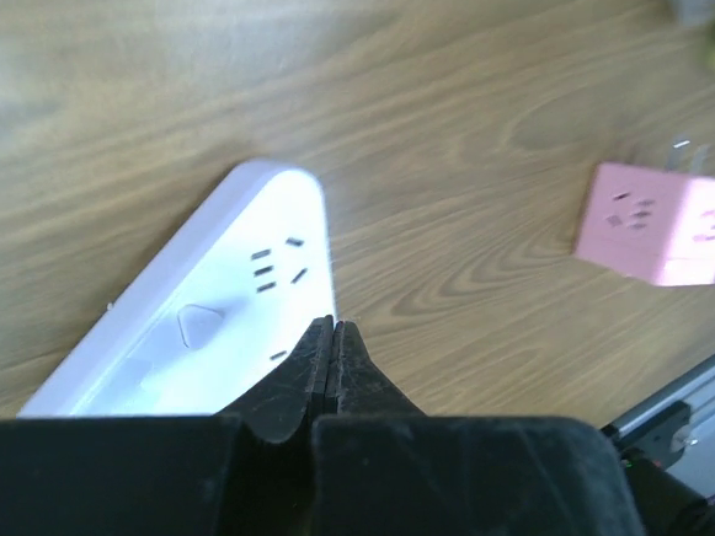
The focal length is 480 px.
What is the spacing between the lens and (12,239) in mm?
162

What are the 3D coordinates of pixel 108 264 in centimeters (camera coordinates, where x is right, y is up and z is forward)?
(-9.3, 0.1, 17.9)

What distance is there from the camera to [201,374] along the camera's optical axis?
0.165m

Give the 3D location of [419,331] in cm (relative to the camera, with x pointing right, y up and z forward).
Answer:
(3.4, -3.5, 26.3)

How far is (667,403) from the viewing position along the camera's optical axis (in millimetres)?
434

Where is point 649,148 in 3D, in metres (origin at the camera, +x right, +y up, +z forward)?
(0.185, 0.076, 0.304)

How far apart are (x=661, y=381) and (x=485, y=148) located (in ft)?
1.008

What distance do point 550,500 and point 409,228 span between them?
211 millimetres

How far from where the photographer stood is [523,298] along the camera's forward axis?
0.966ft

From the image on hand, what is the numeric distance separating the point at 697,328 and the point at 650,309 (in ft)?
0.281

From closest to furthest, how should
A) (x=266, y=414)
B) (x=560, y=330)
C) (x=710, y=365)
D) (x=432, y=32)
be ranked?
1. (x=266, y=414)
2. (x=432, y=32)
3. (x=560, y=330)
4. (x=710, y=365)

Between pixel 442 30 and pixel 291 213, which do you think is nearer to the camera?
pixel 291 213

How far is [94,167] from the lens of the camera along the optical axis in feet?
0.549

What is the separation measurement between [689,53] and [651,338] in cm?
21.0

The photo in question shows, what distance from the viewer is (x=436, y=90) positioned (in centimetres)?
22.1

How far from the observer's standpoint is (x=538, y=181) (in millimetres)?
269

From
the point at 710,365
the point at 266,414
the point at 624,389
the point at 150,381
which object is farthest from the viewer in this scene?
the point at 710,365

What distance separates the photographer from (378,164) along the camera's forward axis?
219 millimetres

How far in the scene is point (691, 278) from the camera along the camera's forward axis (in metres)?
0.263

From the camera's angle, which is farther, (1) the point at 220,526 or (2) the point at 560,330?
(2) the point at 560,330

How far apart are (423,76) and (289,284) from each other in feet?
0.371

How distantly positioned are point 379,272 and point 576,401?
22.0 centimetres

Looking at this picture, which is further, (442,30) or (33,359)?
(442,30)
